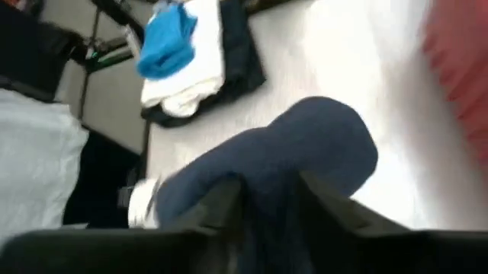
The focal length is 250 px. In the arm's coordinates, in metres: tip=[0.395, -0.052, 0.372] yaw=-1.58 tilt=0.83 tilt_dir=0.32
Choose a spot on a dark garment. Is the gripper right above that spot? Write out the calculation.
Dark garment: pixel (245, 74)
Spot straight below the gripper: (269, 179)
Offset right in the image: about -0.116 m
Offset up in the image: about 0.301 m
Image right, in the arm's axes = (cos(yaw), sin(yaw)) = (cos(-1.58), sin(-1.58)) = (-0.009, -1.000)
Image up, in the arm's axes = (-sin(yaw), cos(yaw)) = (1.000, -0.009)
Move = offset right * image right + offset up * image up = -0.116 * (-0.009, -1.000) + 0.301 * (1.000, -0.009) = (0.302, 0.113) m
Goal = tip + move = (0.395, -0.052) + (0.302, 0.113) = (0.697, 0.061) m
Distance to move = sqrt(0.302^2 + 0.113^2) = 0.322 m
Lined up (within 0.02 m)? 0.322 >= 0.02, so no
